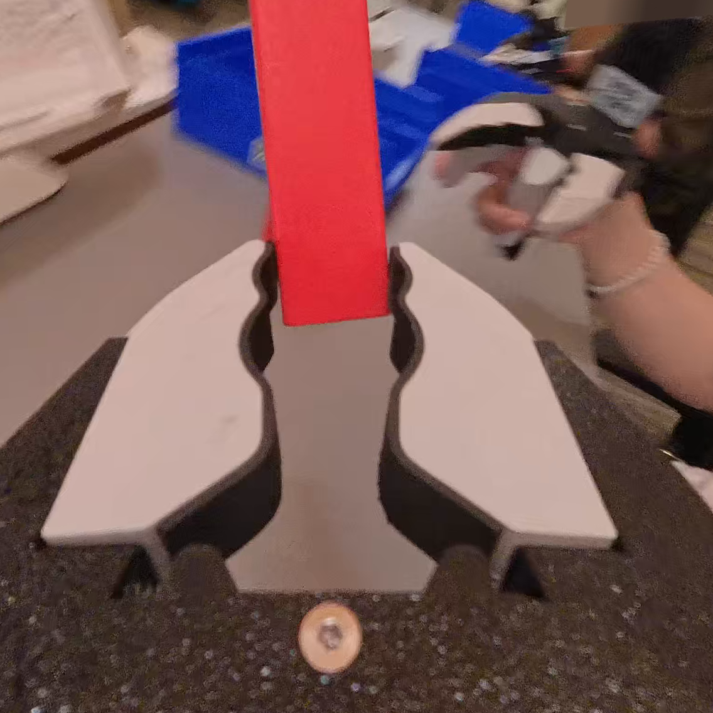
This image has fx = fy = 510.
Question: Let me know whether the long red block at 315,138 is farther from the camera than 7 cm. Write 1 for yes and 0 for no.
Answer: 1

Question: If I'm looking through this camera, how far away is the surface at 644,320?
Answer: About 47.4 cm.

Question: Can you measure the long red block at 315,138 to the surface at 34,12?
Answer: About 37.2 cm.

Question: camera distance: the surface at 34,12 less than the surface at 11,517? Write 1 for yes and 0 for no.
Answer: 0

